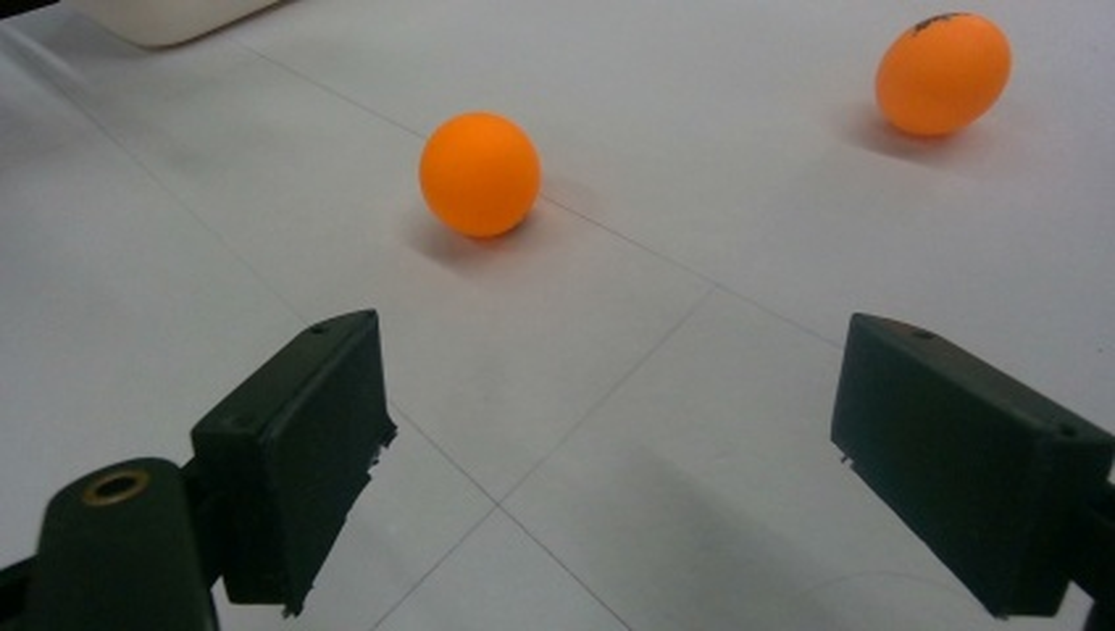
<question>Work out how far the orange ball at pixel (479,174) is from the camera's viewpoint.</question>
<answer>175 millimetres</answer>
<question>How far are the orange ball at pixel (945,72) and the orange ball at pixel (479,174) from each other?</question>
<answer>158 millimetres</answer>
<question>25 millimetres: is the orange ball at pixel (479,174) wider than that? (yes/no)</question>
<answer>yes</answer>
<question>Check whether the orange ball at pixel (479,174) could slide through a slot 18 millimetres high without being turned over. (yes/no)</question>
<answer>no</answer>
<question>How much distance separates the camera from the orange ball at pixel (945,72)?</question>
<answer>189 millimetres</answer>
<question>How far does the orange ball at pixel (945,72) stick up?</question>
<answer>40 millimetres</answer>
